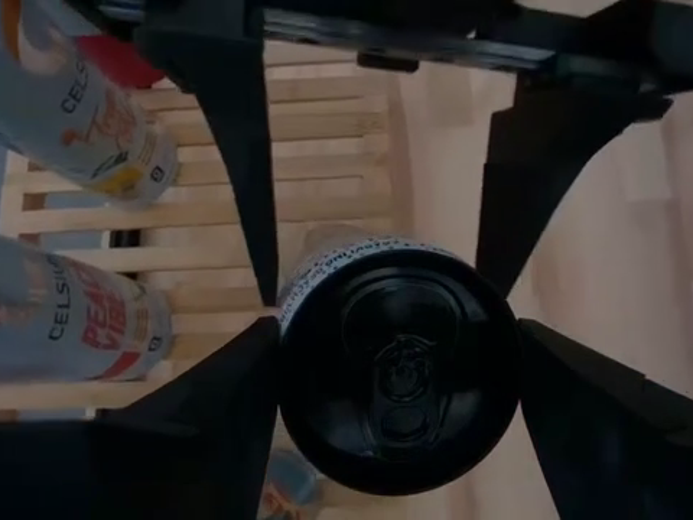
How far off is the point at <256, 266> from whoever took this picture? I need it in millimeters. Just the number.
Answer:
130
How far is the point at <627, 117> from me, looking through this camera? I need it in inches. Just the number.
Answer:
4.9
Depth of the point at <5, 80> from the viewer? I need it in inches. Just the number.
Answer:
6.9
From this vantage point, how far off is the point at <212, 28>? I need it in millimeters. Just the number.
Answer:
104
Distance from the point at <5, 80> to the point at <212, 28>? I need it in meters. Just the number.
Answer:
0.120
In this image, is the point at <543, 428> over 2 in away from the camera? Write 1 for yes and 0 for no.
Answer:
1
